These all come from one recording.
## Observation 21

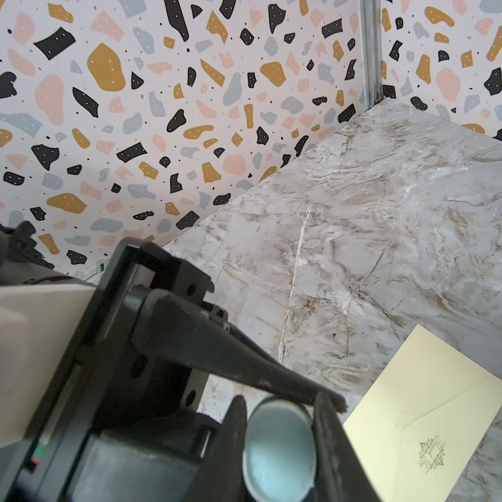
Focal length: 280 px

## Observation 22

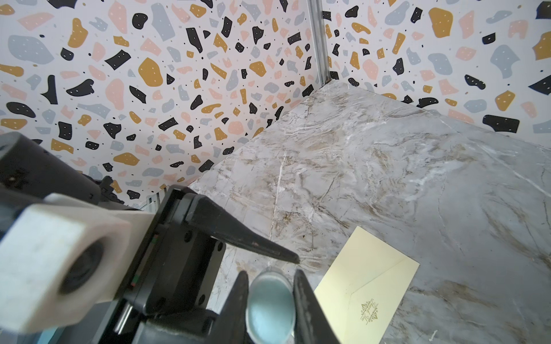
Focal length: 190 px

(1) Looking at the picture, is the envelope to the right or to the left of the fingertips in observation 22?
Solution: Right
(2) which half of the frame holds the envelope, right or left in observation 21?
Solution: Right
